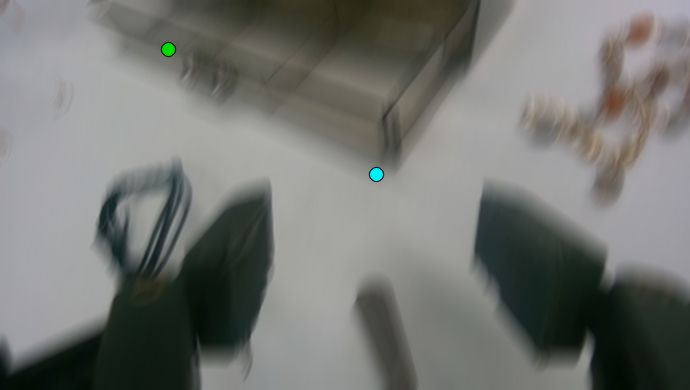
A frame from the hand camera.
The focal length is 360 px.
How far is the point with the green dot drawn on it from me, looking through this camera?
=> 0.209 m
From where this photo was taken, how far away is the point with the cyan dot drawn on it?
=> 0.159 m
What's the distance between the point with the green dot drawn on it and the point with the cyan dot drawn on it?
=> 0.150 m
